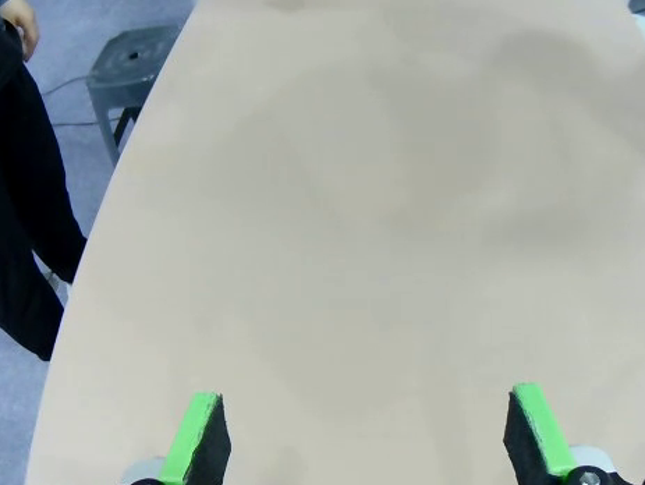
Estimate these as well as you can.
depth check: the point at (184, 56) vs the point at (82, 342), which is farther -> The point at (184, 56).
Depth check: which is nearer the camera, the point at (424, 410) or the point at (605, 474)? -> The point at (605, 474).
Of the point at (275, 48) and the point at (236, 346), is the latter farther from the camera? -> No.
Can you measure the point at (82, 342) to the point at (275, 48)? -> 36.7 centimetres.
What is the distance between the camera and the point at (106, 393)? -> 34.5 centimetres.
